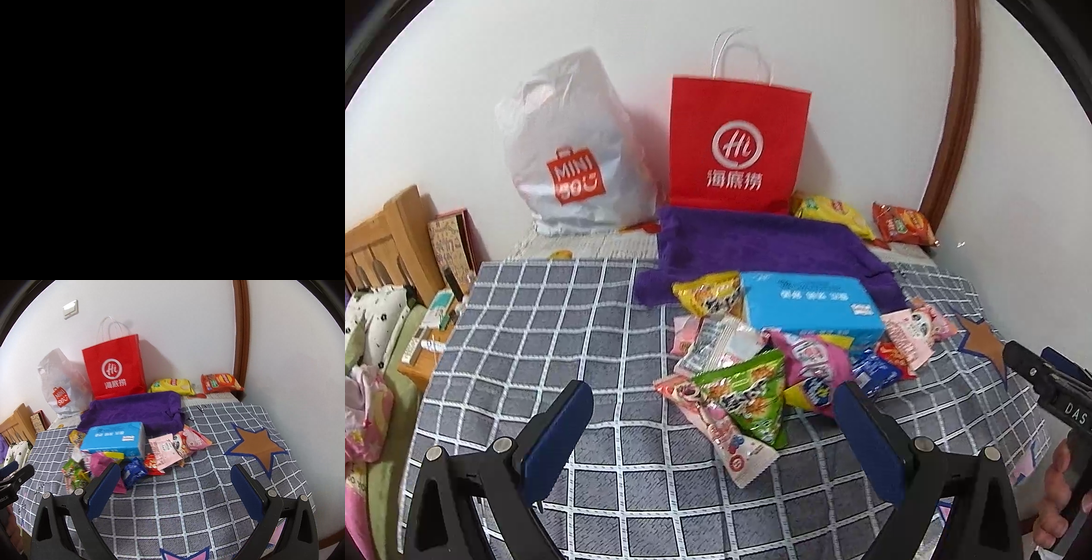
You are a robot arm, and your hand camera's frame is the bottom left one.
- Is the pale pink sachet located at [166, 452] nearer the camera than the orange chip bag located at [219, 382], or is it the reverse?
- the pale pink sachet
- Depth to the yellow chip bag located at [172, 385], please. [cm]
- about 53.6 centimeters
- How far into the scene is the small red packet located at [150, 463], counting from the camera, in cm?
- about 26.1 centimeters
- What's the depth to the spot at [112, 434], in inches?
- about 11.1 inches
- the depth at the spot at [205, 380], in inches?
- about 22.4 inches
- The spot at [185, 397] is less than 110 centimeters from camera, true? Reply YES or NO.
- YES
